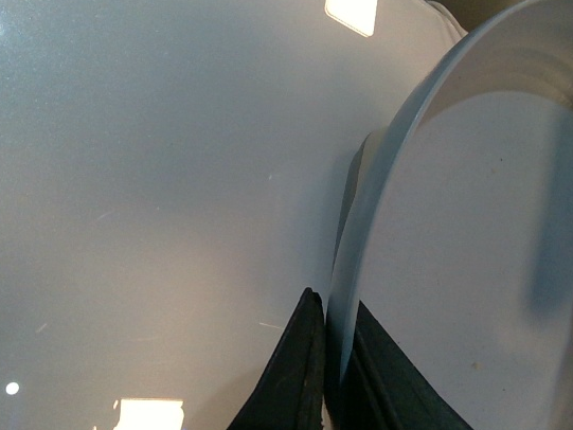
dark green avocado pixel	can't see any dark green avocado
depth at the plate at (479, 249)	0.138 m
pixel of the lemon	can't see any lemon
